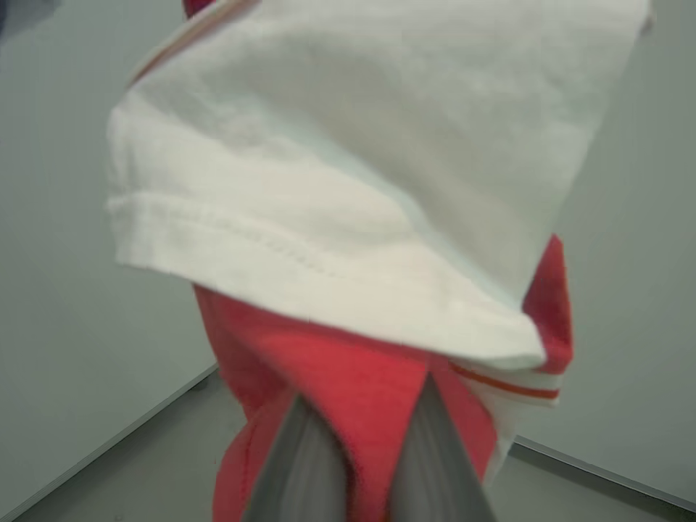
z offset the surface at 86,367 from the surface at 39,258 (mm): 92
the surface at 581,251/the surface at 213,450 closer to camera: surface at 581,251
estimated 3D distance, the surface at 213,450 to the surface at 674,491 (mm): 788
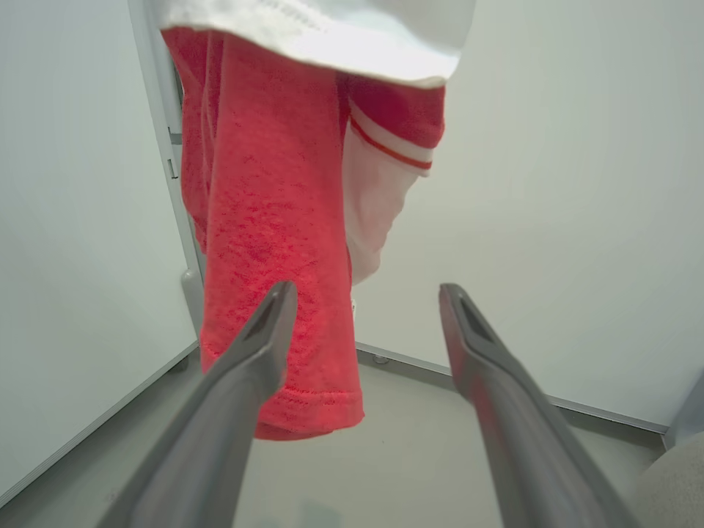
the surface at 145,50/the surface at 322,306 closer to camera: surface at 322,306
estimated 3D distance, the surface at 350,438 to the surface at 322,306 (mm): 616
